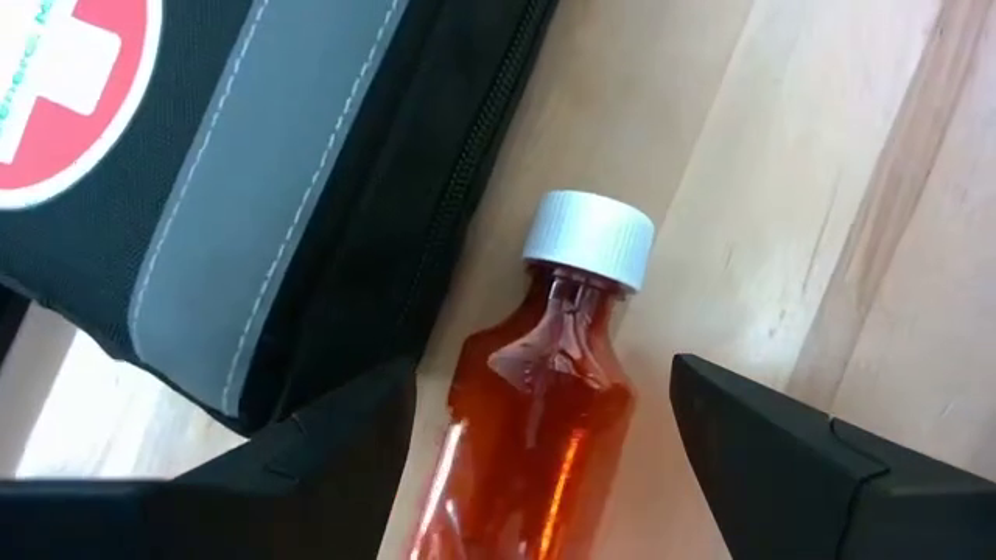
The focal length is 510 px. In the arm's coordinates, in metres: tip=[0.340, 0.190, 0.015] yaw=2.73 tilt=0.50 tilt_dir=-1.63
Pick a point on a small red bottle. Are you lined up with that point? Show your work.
Small red bottle: pixel (536, 413)
Spot straight below the gripper: (551, 371)
Offset right in the picture ≈ -0.004 m
Offset up in the picture ≈ -0.009 m
Picture right, in the arm's axes = (cos(yaw), sin(yaw)) = (cos(2.73), sin(2.73)) = (-0.916, 0.400)
Picture up, in the arm's axes = (-sin(yaw), cos(yaw)) = (-0.400, -0.916)
Move = offset right * picture right + offset up * picture up = -0.004 * (-0.916, 0.400) + (-0.009) * (-0.400, -0.916) = (0.007, 0.007) m
Target = tip + move = (0.340, 0.190) + (0.007, 0.007) = (0.347, 0.197) m
Distance to move = sqrt(0.007^2 + 0.007^2) = 0.010 m
Lined up (within 0.02 m)? 0.010 < 0.02, so yes
